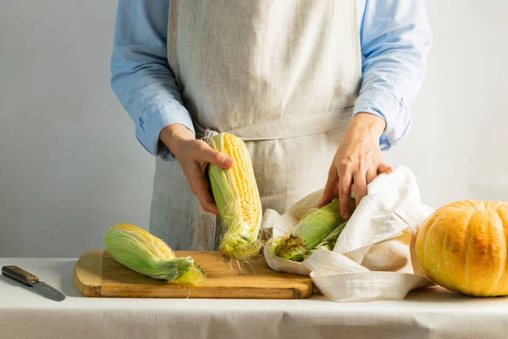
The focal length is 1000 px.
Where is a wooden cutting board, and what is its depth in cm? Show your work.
Position in the image: (213, 286)
Edge pixels: (74, 276), (311, 285)
Span in pixels = √((311 − 74)² + (285 − 276)²) = 237 px
Real span ≈ 35.1 cm
Distance = focal length × real span ÷ span in pixels = 1000 × 35.1 ÷ 237 = 148.1 cm
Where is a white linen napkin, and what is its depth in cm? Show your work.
Position in the image: (363, 242)
Edge pixels: (272, 268), (433, 212)
Span in pixels = √((433 − 272)² + (268 − 212)²) = 170 px
Real span ≈ 26.6 cm
Distance = focal length × real span ÷ span in pixels = 1000 × 26.6 ÷ 170 = 156.5 cm
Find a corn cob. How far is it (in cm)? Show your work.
Position in the image: (235, 199)
Edge pixels: (227, 133), (244, 258)
Span in pixels = √((244 − 227)² + (258 − 133)²) = 126 px
Real span ≈ 20.9 cm
Distance = focal length × real span ÷ span in pixels = 1000 × 20.9 ÷ 126 = 165.9 cm
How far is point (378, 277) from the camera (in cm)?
145.7
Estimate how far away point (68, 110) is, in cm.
242.9
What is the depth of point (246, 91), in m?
1.845
